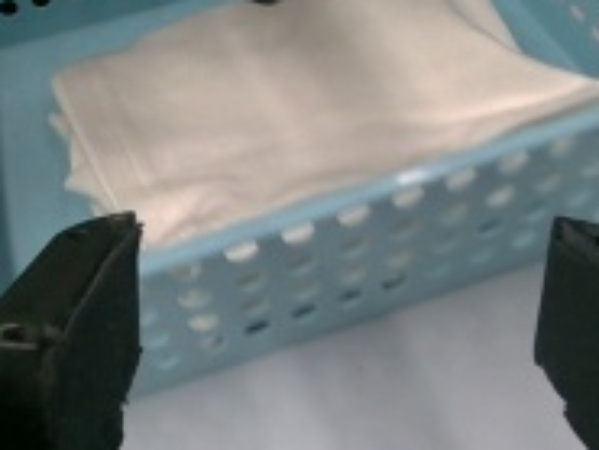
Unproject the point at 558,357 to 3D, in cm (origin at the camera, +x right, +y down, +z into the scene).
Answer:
(3.5, 1.8, 9.7)

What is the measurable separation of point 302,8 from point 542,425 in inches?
7.06

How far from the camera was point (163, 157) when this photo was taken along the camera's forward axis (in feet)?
0.850

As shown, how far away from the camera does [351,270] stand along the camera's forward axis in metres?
0.202

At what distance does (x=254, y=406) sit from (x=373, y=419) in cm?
3.8

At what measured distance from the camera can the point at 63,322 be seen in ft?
0.230

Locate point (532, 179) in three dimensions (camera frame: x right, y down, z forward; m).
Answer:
(0.063, -0.012, 0.194)

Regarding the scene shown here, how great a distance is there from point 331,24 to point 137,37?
9.9 cm

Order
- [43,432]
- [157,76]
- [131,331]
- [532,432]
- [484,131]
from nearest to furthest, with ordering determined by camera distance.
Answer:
[43,432] < [131,331] < [532,432] < [484,131] < [157,76]

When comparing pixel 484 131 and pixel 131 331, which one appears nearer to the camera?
pixel 131 331

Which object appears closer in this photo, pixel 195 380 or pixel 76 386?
pixel 76 386

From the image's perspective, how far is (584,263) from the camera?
0.090 meters

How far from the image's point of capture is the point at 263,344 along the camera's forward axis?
0.732 ft

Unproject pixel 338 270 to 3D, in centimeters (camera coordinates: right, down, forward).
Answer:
(1.1, 1.3, 19.8)

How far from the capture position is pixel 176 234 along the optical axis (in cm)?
23.8

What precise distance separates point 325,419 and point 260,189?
0.080 meters

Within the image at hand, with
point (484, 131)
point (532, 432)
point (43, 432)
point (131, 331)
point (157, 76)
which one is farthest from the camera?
point (157, 76)

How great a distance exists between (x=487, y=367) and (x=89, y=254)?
0.560 feet

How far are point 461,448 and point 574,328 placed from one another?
5.26 inches

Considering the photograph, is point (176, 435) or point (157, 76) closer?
point (176, 435)

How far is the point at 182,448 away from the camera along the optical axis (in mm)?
218

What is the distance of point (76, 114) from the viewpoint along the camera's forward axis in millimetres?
276

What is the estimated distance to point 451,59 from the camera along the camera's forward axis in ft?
0.843
